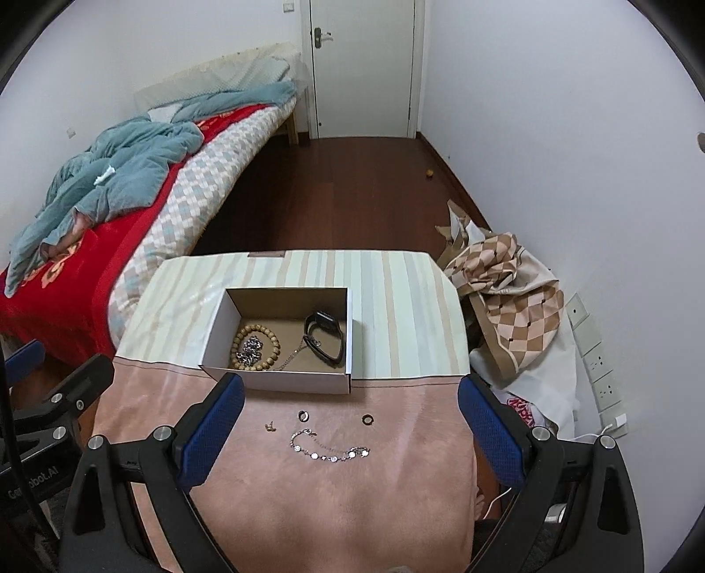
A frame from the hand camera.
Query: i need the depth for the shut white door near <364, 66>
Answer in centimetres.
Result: Approximately 152.0 centimetres.
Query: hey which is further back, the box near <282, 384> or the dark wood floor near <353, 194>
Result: It's the dark wood floor.
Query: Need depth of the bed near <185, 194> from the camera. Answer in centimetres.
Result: It's 62.2 centimetres away.
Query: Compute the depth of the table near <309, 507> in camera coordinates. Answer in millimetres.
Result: Somewhere near 236 millimetres.
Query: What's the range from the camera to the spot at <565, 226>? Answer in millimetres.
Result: Roughly 617 millimetres from the viewpoint.
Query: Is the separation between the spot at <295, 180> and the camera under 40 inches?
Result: No
